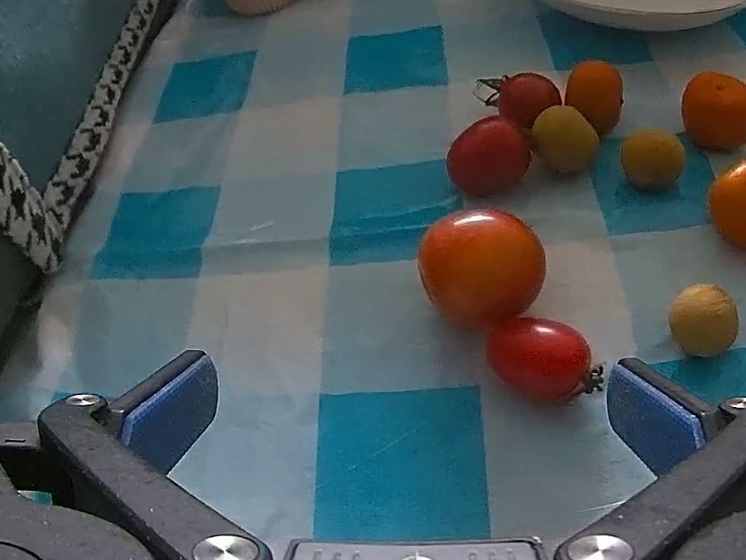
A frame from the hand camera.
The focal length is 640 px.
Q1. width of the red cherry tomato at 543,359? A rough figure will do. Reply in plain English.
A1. I'd say 31 mm.

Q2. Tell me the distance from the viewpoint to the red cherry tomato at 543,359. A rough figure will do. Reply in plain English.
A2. 188 mm or so.

